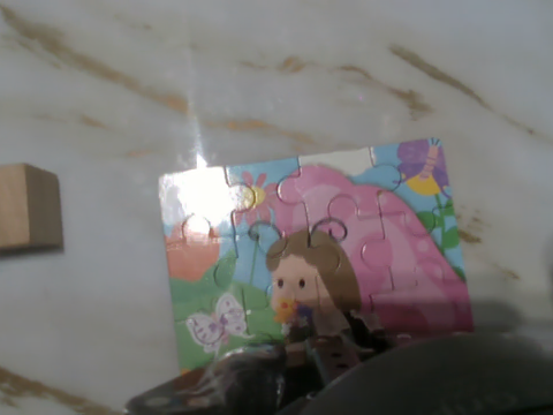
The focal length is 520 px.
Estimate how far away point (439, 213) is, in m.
0.22
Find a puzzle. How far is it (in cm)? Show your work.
Pixel: (311, 238)
Opposite edges: (170, 272), (456, 232)
Apparent size = √((456 − 170)² + (272 − 232)²) = 289 px
Real size ≈ 11.9 cm
Depth = focal length × real size / apparent size = 520 × 11.9 / 289 = 21.4 cm
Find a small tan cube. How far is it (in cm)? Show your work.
Pixel: (5, 196)
Opposite edges: (3, 166), (7, 248)
Apparent size = √((7 − 3)² + (248 − 166)²) = 82 px
Real size ≈ 3.0 cm
Depth = focal length × real size / apparent size = 520 × 3.0 / 82 = 19.0 cm
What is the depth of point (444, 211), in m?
0.22
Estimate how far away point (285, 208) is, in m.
0.22
